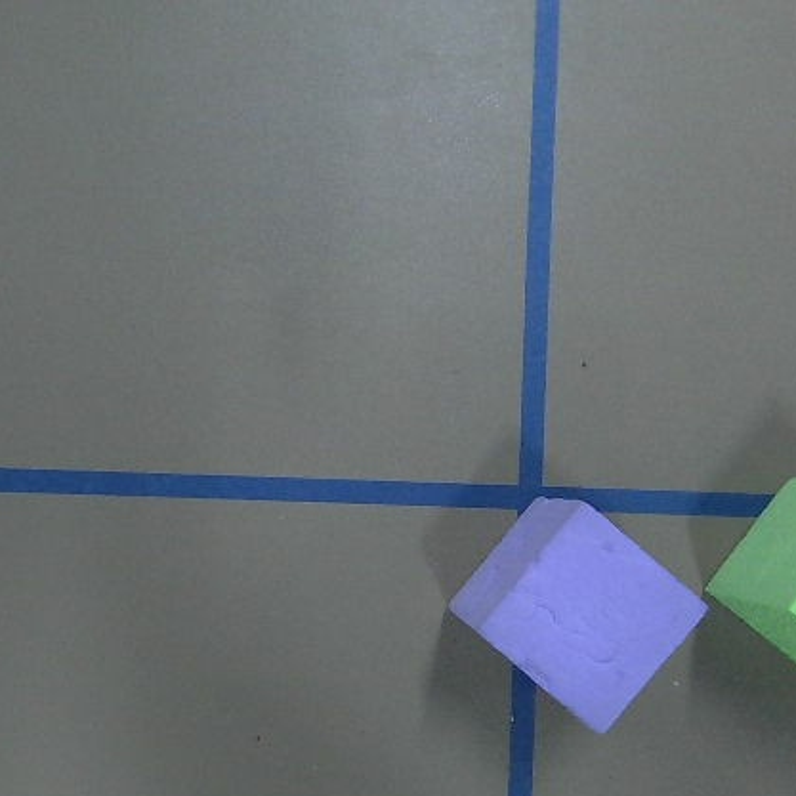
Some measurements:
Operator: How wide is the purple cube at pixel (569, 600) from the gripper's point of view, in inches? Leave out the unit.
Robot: 2.8
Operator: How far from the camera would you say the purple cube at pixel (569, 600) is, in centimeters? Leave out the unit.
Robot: 31.0
